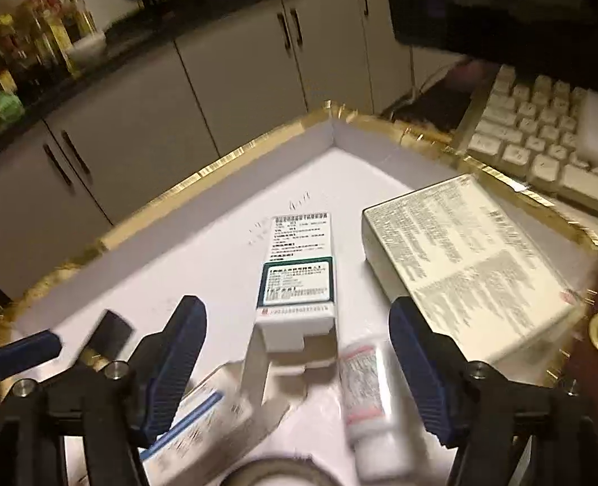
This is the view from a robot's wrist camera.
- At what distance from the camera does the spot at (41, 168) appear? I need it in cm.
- 63.0 centimeters
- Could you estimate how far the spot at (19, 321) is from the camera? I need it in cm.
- 18.2 centimeters
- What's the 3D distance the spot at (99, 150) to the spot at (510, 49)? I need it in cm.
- 83.1 centimeters
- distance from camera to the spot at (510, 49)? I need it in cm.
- 22.9 centimeters
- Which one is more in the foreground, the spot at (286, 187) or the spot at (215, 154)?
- The spot at (286, 187)
